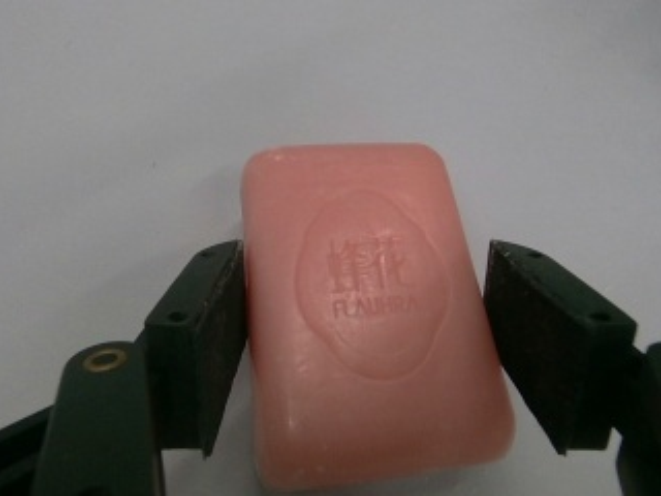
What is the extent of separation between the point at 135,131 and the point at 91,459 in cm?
11.6

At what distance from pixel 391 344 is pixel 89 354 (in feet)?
0.163

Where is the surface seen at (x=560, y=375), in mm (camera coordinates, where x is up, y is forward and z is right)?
(-20, 73, 37)

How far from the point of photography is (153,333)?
0.066 meters

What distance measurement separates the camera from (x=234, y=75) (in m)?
0.154

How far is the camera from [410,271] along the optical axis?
8.8cm

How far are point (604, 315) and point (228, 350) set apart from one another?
0.063 metres

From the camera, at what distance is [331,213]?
3.58 inches

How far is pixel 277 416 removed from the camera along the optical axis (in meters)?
0.077

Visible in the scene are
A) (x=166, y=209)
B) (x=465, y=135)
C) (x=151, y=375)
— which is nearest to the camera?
(x=151, y=375)

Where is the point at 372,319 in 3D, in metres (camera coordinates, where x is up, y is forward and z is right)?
(-0.013, 0.083, 0.008)

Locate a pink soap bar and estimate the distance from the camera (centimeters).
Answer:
(372, 319), 8.3 centimeters

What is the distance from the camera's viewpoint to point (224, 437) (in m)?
0.102

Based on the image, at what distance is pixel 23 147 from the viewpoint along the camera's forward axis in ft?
0.436

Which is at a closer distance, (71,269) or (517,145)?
(71,269)

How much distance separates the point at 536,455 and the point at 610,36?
169 mm

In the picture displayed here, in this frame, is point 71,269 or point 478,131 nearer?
point 71,269

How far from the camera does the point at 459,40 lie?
17.4 centimetres
